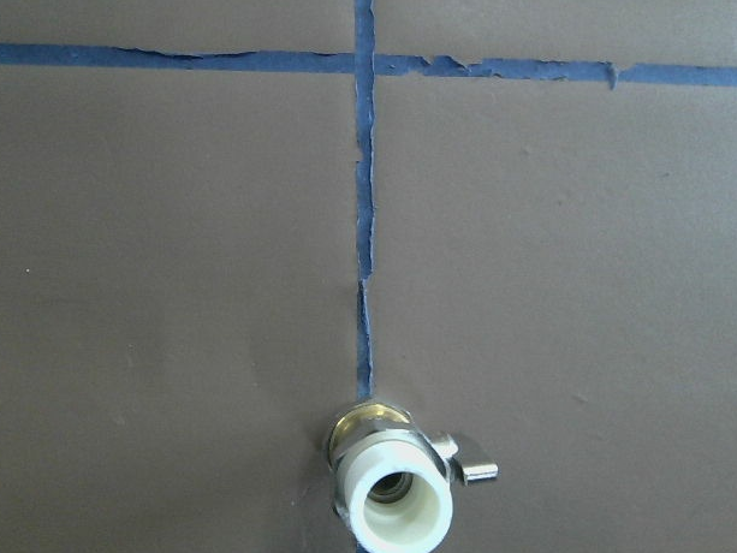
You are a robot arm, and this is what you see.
What distance separates the spot at pixel x=292, y=309 from the camera? 0.266m
How far from the camera would you say the spot at pixel x=315, y=391 is? 0.266m
I need the actual distance from the spot at pixel x=315, y=391 to the spot at pixel x=292, y=309, not the on-screen one. 0.041m
I want to know how far the spot at pixel x=298, y=284 is from the camera. 0.267m
What distance is the spot at pixel x=699, y=372 from the camera at? 0.285m
